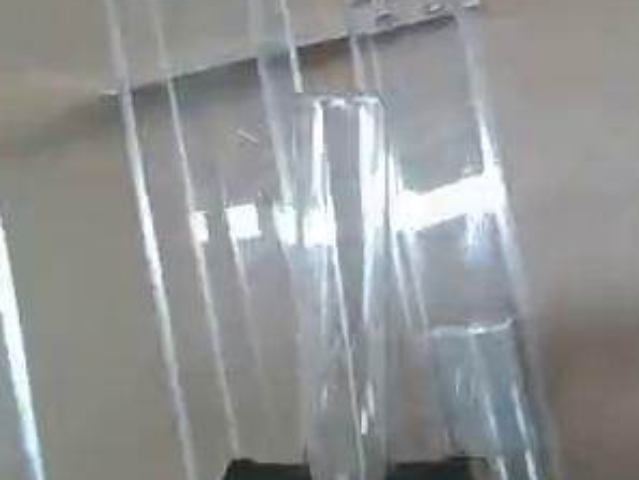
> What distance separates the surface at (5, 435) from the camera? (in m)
Approximately 0.36 metres
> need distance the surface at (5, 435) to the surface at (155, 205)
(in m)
Approximately 0.12 metres
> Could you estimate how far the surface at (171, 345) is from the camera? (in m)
Approximately 0.35 metres
